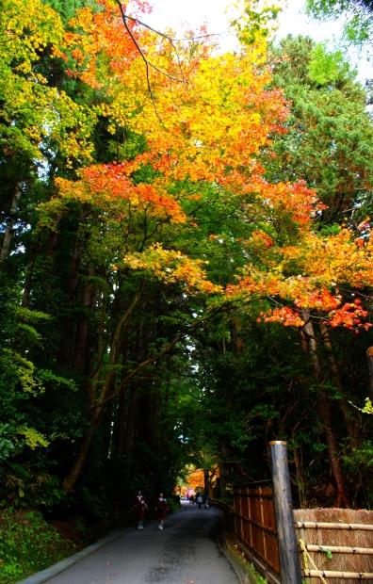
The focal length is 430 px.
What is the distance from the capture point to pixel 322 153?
11.0 meters

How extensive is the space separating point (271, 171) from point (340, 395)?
20.5 ft

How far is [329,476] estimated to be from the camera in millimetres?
10180

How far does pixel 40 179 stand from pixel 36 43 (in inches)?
243

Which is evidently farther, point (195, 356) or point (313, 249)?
point (195, 356)

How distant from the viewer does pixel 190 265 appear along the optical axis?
9.02 meters

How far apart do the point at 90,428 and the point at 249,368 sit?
4624mm

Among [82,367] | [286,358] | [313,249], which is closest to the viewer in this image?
[313,249]

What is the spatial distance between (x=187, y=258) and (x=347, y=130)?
17.8 feet

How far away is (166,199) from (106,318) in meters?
6.62

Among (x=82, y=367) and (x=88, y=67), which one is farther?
(x=82, y=367)

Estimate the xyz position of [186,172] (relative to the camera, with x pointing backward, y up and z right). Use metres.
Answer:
(-9.82, 2.74, 0.01)

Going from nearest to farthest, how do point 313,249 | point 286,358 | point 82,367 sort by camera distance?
point 313,249 < point 286,358 < point 82,367

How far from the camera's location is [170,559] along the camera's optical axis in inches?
383

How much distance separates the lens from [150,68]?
9617 mm

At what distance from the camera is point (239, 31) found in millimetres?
4805

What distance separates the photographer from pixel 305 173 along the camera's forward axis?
37.1ft

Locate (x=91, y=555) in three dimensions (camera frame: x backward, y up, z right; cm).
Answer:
(-1001, -617, -222)

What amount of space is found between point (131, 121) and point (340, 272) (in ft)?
20.0

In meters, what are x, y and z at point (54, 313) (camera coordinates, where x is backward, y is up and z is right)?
(-12.49, -0.62, -3.87)

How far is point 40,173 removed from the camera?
1451 centimetres

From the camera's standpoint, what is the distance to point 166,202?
30.8 ft

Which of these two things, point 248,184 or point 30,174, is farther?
point 30,174
